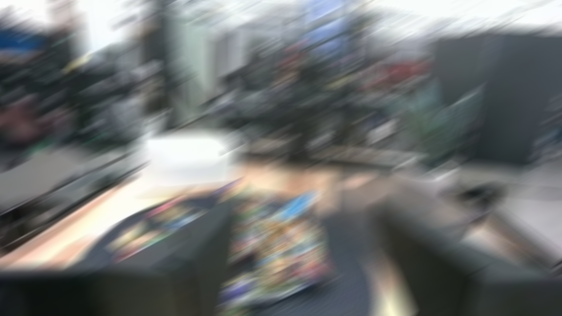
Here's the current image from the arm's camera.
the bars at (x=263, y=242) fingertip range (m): 0.282
